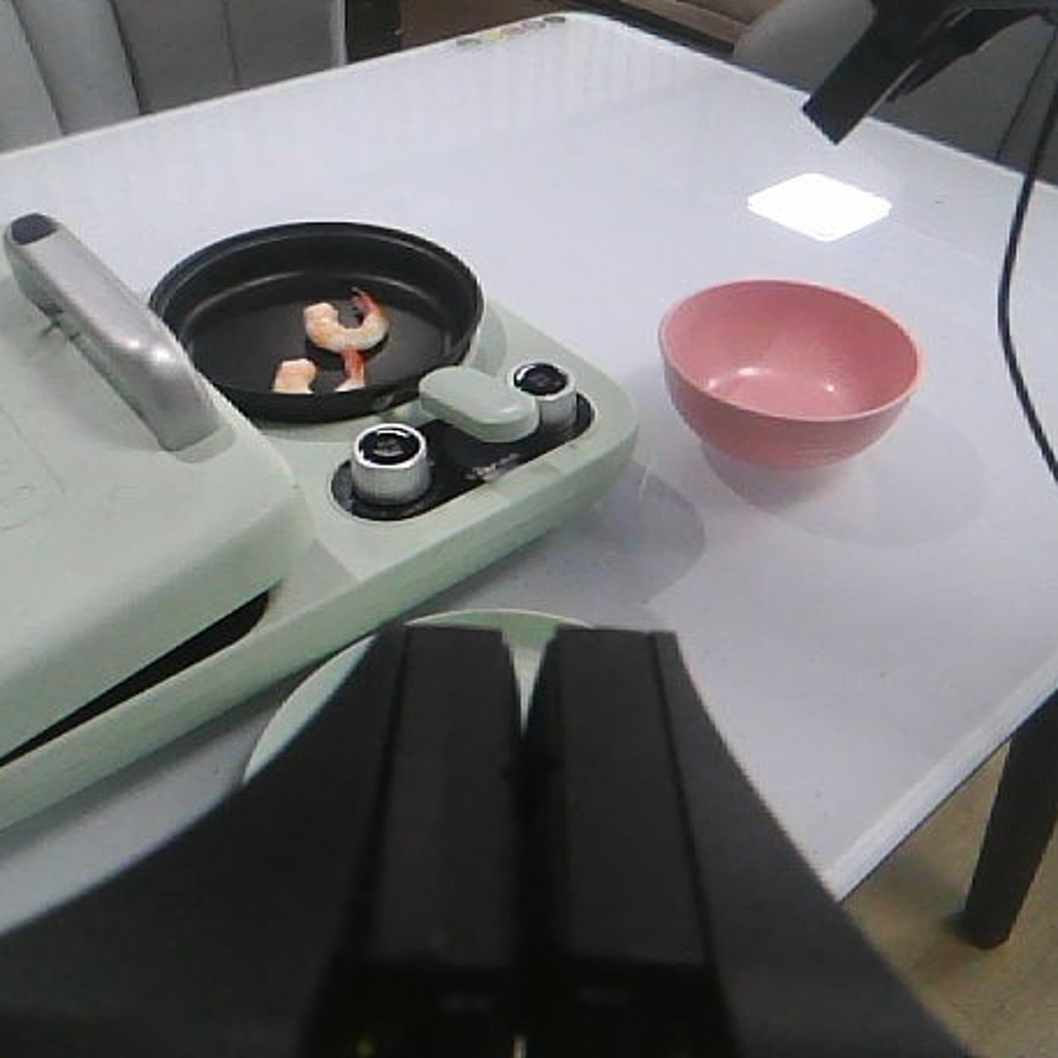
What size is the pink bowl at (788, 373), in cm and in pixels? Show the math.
Physical size ≈ 13.6 cm
Opposite edges: (665, 373), (920, 373)
Apparent size = 920 − 665 = 255 px
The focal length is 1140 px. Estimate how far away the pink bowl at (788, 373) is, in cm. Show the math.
Depth = focal length × physical size ÷ apparent size = 1140 × 13.6 ÷ 255 = 60.8 cm
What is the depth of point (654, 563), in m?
0.55
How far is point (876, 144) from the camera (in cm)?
95.3
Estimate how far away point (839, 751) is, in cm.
47.0
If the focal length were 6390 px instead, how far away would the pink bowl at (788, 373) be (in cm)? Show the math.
Depth = focal length × physical size ÷ apparent size = 6390 × 13.6 ÷ 255 = 340.8 cm
